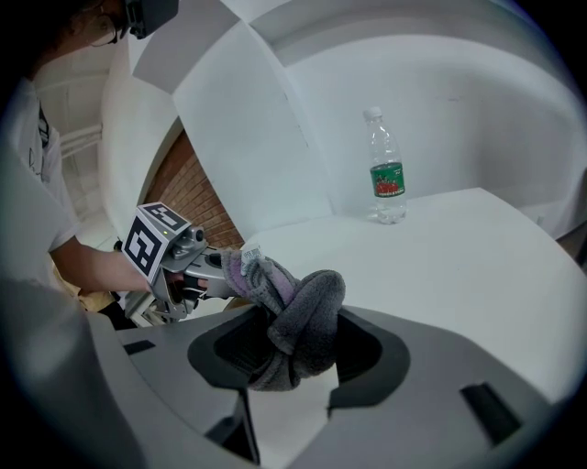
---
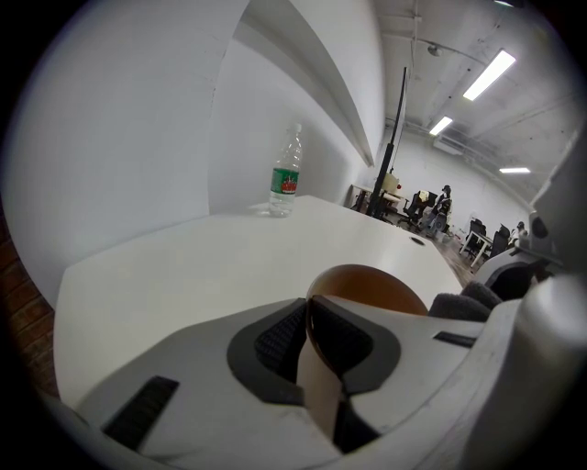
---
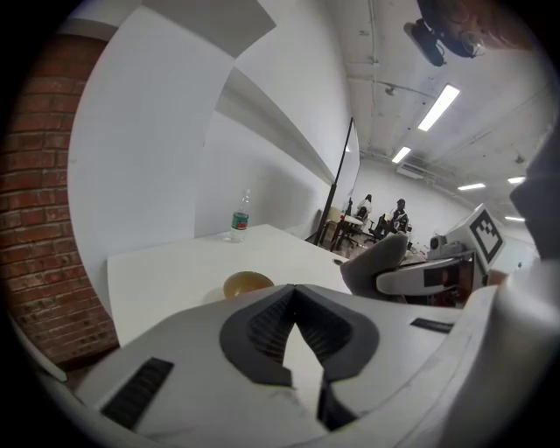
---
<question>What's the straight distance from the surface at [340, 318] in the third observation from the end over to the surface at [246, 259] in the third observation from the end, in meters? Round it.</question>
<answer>That's roughly 0.08 m.</answer>
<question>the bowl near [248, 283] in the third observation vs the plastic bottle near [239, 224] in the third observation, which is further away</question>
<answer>My answer is the plastic bottle.</answer>
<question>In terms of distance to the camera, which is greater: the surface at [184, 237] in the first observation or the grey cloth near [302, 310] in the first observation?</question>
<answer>It would be the surface at [184, 237] in the first observation.</answer>
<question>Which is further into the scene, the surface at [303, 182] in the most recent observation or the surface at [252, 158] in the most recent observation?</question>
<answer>That would be the surface at [303, 182] in the most recent observation.</answer>
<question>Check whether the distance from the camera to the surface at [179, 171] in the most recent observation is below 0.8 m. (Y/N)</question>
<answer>Y</answer>
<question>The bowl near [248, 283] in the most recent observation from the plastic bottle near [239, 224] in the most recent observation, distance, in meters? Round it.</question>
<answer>Around 0.27 m.</answer>
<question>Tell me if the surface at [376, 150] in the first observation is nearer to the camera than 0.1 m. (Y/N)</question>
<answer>N</answer>
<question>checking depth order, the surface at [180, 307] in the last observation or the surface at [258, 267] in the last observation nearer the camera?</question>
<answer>The surface at [180, 307] in the last observation is in front.</answer>
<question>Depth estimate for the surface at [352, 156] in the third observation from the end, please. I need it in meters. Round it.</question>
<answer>0.46 m from the camera.</answer>
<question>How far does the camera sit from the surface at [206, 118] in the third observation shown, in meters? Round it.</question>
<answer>That's 0.34 m.</answer>
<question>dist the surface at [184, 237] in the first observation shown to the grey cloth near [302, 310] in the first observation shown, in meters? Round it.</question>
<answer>About 0.19 m.</answer>
